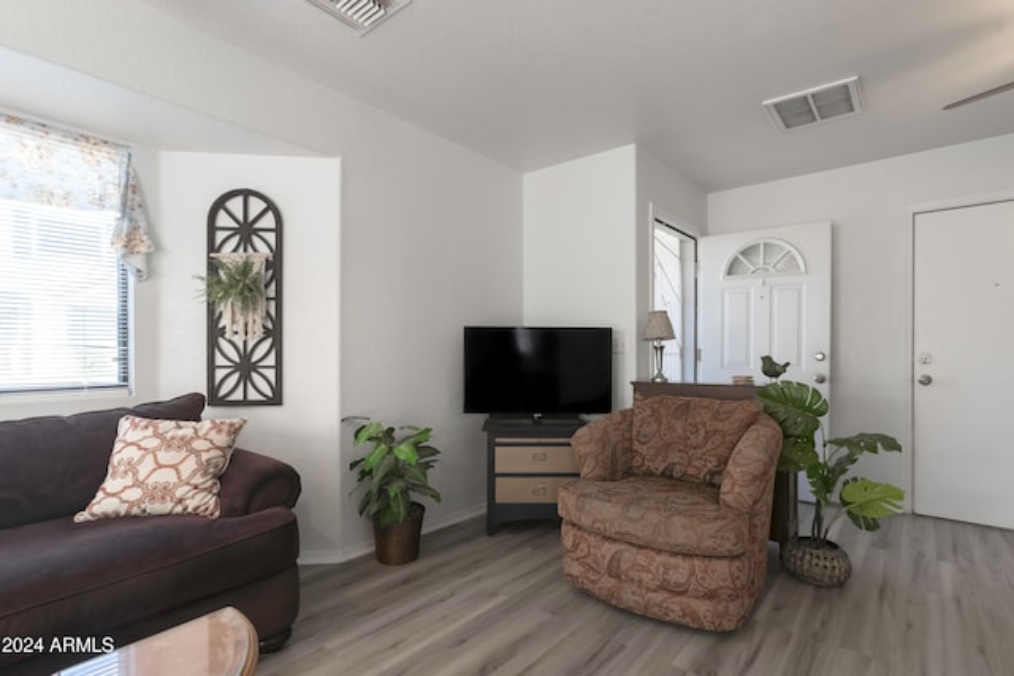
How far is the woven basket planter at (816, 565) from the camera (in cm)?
235.0
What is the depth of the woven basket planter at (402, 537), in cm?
262.3
